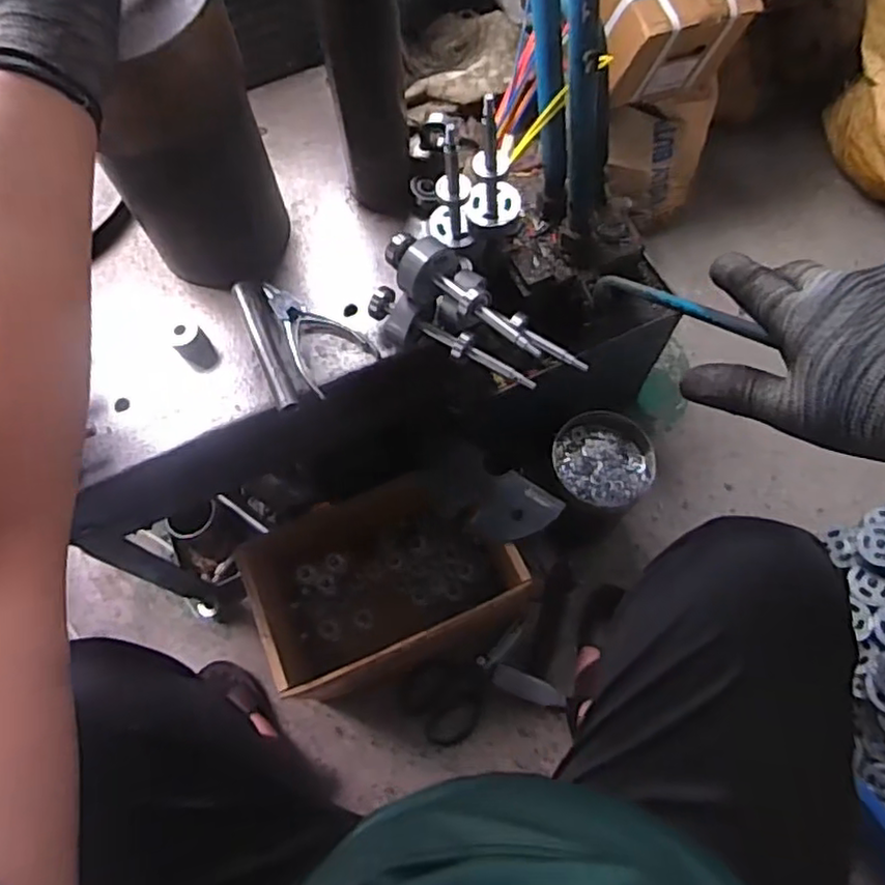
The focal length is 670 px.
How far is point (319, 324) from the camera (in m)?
0.614
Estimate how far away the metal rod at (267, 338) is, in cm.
61.4
